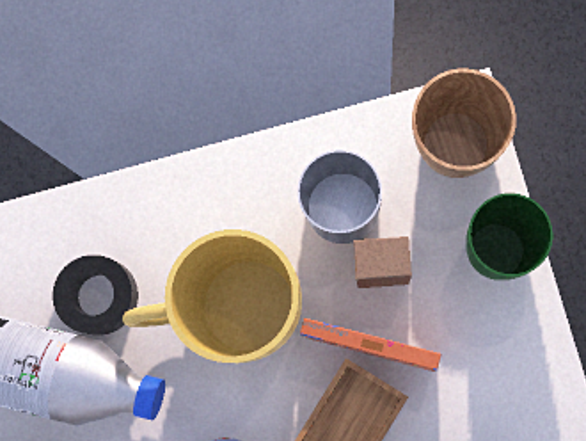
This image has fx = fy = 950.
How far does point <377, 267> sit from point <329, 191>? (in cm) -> around 9.6 centimetres
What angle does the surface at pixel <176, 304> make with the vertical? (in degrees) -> around 4°
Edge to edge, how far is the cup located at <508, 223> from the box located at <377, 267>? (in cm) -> around 4.0 centimetres
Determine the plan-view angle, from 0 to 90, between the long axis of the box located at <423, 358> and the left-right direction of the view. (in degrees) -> around 15°
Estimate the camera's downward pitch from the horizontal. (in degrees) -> around 79°
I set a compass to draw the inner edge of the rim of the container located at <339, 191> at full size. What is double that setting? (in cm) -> around 5.6 centimetres
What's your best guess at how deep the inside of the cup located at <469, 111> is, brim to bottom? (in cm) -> around 7.0 centimetres
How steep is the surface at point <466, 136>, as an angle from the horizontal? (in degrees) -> around 0°
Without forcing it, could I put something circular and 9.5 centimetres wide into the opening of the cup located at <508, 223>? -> no
